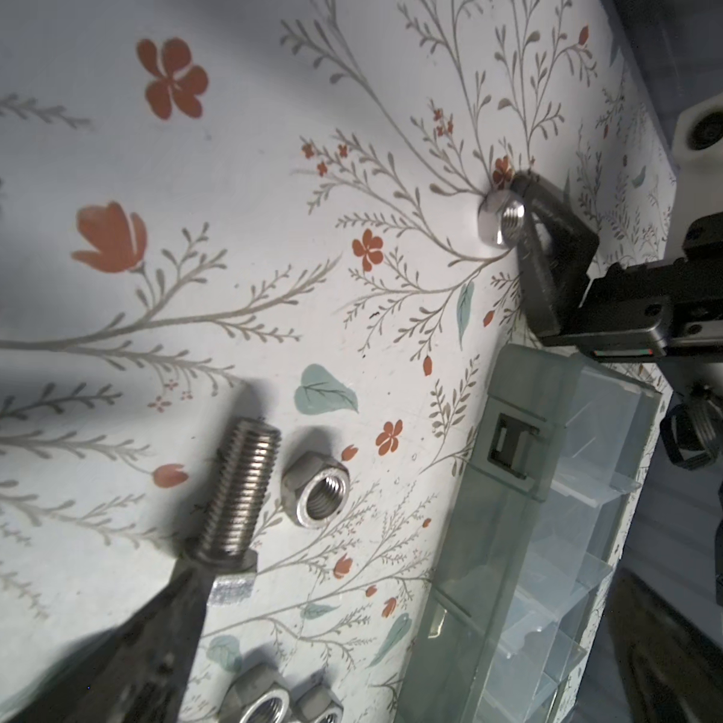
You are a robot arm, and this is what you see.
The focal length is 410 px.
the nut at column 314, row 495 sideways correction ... 3.3 centimeters to the left
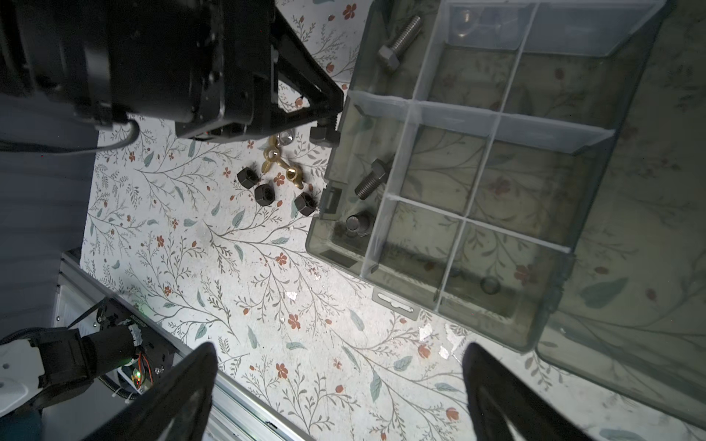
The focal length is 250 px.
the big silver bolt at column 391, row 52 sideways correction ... 5.1 centimeters to the right
